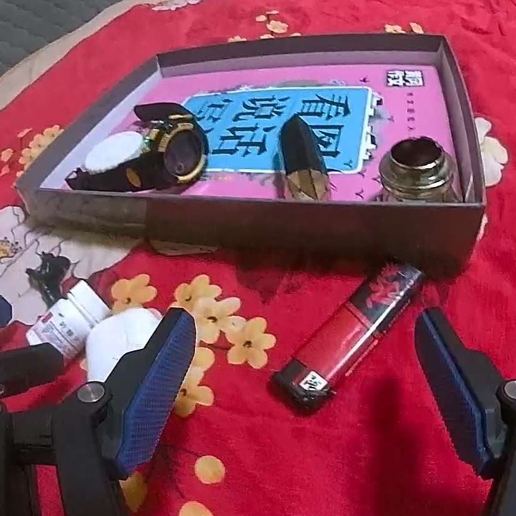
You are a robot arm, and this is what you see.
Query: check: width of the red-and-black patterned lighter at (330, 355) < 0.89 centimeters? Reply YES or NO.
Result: NO
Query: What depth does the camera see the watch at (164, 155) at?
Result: About 21.0 centimeters
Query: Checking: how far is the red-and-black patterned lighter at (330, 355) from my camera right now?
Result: About 14.5 centimeters
